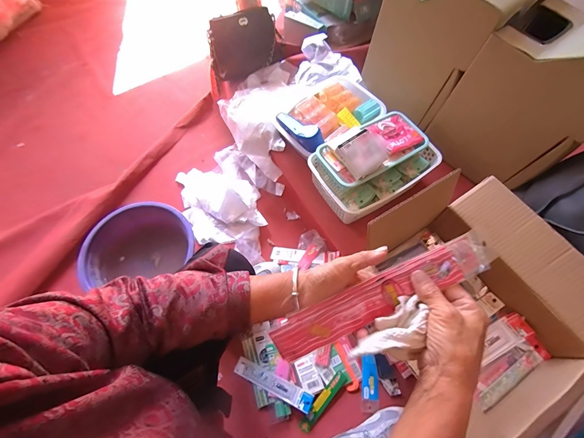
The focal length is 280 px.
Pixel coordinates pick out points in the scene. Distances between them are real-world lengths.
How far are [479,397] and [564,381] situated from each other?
137 millimetres

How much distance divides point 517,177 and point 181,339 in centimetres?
78.1

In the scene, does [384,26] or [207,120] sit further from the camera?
[207,120]

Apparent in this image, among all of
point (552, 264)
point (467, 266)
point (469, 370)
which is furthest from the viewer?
point (552, 264)

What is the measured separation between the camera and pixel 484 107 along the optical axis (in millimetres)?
646

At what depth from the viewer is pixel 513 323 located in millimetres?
560

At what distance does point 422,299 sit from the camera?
0.971 feet

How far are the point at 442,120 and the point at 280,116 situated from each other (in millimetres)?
436

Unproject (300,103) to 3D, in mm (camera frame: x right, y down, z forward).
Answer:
(27, -337, 813)

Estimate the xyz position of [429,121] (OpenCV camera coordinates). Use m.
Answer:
(0.382, -0.271, 0.769)

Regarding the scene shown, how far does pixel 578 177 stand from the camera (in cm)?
53.7

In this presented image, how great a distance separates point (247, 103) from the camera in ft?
2.96

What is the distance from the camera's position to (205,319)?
1.043ft

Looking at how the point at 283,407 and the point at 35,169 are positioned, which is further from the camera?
the point at 35,169

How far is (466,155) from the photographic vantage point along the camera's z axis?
739 mm

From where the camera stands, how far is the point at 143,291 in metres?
0.31

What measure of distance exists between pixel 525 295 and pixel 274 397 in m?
0.61

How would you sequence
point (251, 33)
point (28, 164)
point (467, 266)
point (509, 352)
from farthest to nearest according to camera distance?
point (28, 164)
point (251, 33)
point (509, 352)
point (467, 266)

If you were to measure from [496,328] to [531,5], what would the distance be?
27.58 inches

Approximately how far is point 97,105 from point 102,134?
0.16 m

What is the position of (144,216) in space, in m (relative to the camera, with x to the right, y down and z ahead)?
(-0.416, -0.007, 0.803)

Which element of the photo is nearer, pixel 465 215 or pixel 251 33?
pixel 465 215

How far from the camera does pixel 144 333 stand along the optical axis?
297 millimetres
